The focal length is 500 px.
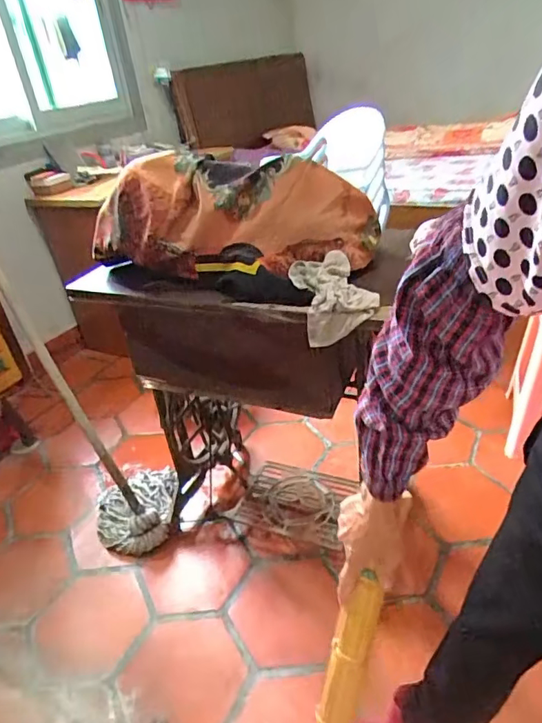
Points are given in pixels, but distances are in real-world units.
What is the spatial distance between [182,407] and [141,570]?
0.42 meters

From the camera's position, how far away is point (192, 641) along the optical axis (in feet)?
3.54

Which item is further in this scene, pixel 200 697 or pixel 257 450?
pixel 257 450

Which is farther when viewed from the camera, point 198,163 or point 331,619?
point 331,619

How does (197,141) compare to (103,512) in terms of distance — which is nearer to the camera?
(103,512)

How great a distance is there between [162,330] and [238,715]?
2.450ft

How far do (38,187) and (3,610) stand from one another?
1.40 m

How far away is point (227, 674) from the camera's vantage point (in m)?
1.01

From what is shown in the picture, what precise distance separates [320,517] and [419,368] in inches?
36.86

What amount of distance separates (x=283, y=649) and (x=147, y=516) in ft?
1.53

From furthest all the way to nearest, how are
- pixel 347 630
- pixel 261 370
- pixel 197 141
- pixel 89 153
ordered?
pixel 197 141 → pixel 89 153 → pixel 261 370 → pixel 347 630

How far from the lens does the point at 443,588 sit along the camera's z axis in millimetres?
1087

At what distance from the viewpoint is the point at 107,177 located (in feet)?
6.35

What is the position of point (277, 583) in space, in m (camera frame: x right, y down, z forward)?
(0.015, 0.513, 1.149)

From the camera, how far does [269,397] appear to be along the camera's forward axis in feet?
3.25

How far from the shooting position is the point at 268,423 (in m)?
1.64

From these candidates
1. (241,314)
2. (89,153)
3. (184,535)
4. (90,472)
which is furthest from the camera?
(89,153)

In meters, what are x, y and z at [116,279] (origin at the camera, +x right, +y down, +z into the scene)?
(-0.313, -0.167, 1.011)

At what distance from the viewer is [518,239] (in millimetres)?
270

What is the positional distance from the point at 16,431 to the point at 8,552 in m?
0.47

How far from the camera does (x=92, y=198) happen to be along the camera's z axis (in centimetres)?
172.2

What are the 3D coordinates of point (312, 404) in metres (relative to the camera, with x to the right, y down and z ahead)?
(0.084, 0.087, 1.006)

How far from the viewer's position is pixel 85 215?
176.4 centimetres
